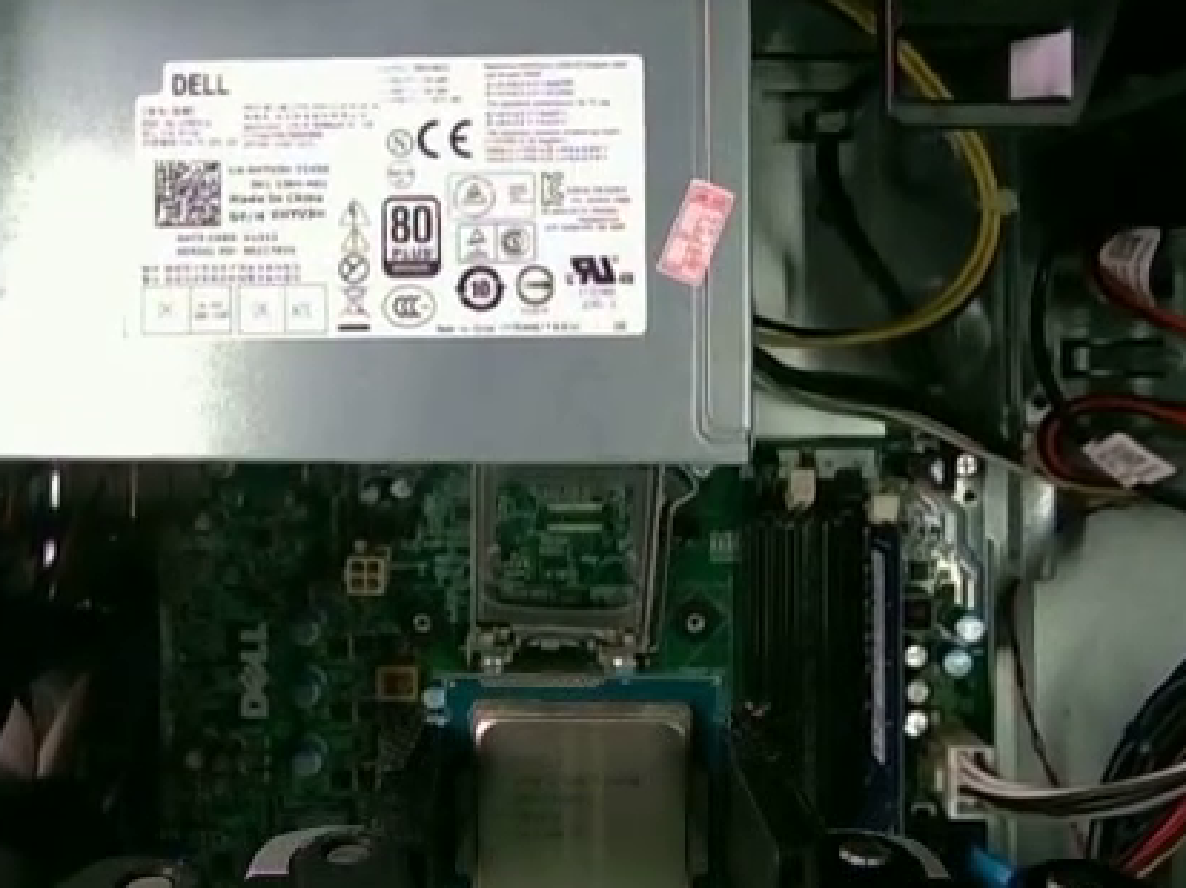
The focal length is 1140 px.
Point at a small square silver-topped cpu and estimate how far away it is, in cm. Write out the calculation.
Position in the image: (580, 780)
Opposite edges: (476, 822), (688, 822)
Size in pixels = 688 - 476 = 212 px
True size ~ 2.8 cm
Depth = focal length * true size / size in pixels = 1140 * 2.8 / 212 = 15.1 cm
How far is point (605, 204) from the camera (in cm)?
17.1
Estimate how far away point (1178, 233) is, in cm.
24.8
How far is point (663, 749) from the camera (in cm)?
14.9
